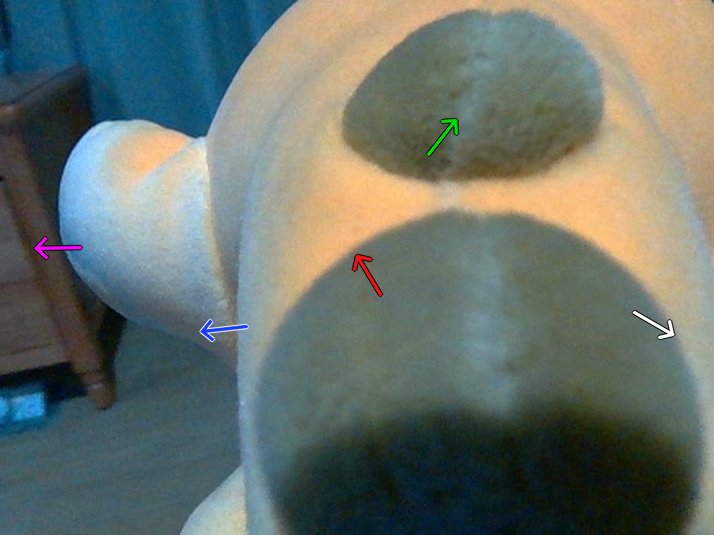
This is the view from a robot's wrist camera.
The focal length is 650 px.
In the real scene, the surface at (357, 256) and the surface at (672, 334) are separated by 0.031 m, point to point.
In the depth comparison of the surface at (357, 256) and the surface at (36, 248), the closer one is the surface at (357, 256).
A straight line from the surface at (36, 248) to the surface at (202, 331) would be 0.950 m long.
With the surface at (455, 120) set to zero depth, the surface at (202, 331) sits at 0.060 m.
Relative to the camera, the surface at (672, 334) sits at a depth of 0.061 m.
